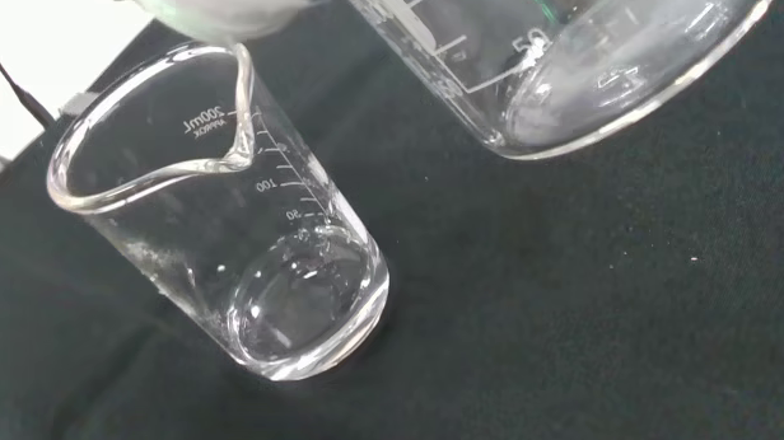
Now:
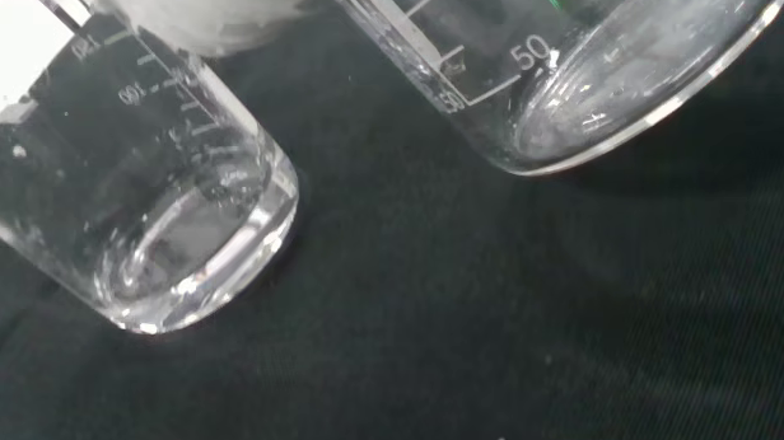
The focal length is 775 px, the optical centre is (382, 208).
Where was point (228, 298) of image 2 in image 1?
[336, 360]
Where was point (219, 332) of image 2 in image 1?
[331, 388]
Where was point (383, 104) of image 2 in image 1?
[459, 209]
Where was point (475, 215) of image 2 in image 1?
[536, 339]
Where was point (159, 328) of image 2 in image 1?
[281, 375]
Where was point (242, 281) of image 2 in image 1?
[348, 349]
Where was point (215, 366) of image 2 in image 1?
[332, 418]
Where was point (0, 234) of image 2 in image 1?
[184, 307]
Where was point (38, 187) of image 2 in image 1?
[221, 281]
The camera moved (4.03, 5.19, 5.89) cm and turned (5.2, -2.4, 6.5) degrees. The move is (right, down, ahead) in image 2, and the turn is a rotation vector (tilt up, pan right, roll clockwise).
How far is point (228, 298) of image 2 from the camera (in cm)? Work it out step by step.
In image 1: (336, 360)
Lens distortion: small
With the camera's turn undone = (336, 360) rotated by (-5.2, 2.4, -6.5) degrees = (390, 437)
Parallax in x = 390 - 228 = 162 px
Pixels from centre = 390 - 382 = 8 px
Depth = (focal length * move right - pixels from centre * move ahead) / parallax = (775 * 4.03 - 8 * 5.89) / 162 = (3123.25 - 47.12) / 162 = 3076.13 / 162 = 19.0 cm
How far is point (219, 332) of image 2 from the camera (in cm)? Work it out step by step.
In image 1: (331, 388)
Lens distortion: small
With the camera's turn undone = (331, 388) rotated by (-5.2, 2.4, -6.5) degrees = (388, 466)
Parallax in x = 388 - 219 = 169 px
Pixels from centre = 388 - 382 = 6 px
Depth = (focal length * move right - pixels from centre * move ahead) / parallax = (775 * 4.03 - 6 * 5.89) / 169 = (3123.25 - 35.34) / 169 = 3087.91 / 169 = 18.3 cm
